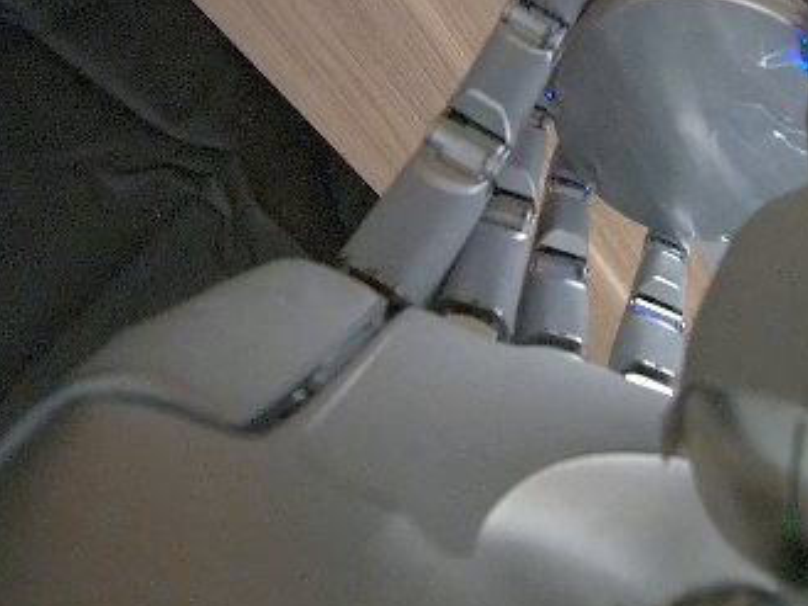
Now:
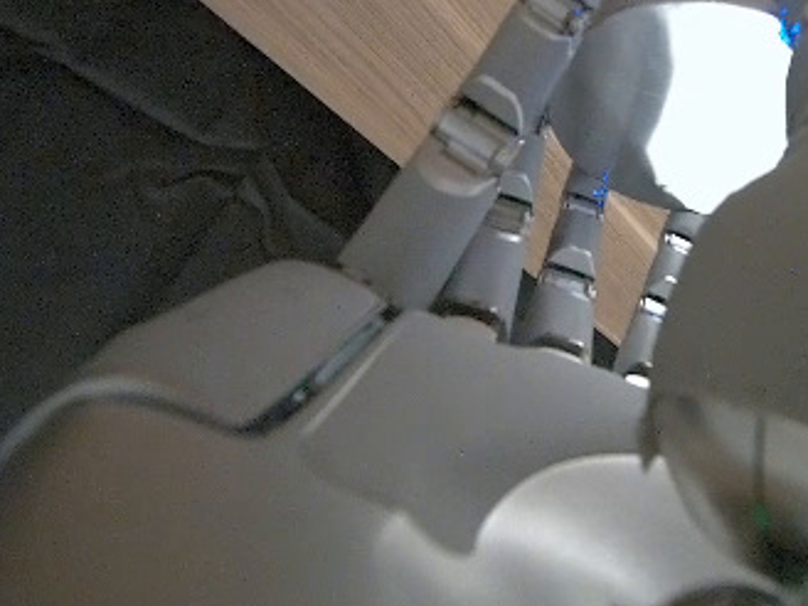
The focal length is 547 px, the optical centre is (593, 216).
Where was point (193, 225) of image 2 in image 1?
[148, 218]
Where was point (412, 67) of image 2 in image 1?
[402, 81]
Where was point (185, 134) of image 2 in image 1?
[153, 123]
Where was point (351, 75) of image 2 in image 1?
[338, 82]
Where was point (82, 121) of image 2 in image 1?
[43, 97]
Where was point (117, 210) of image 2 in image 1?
[67, 193]
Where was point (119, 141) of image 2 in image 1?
[80, 122]
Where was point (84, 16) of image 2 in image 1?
out of view
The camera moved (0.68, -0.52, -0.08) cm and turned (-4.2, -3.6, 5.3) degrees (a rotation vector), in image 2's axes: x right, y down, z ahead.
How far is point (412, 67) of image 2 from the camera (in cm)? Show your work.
Match in image 1: (402, 81)
Lens distortion: small, but non-square pixels can throw off triangulation
Depth by eye ≈ 29.4 cm
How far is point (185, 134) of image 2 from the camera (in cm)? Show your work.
Match in image 1: (153, 123)
Lens distortion: small
With the camera's turn undone = (153, 123) rotated by (4.2, 3.6, -5.3) degrees = (194, 125)
Shift in x = 194 − 185 = 9 px, too small to triangulate
Depth by eye ≈ 36.1 cm
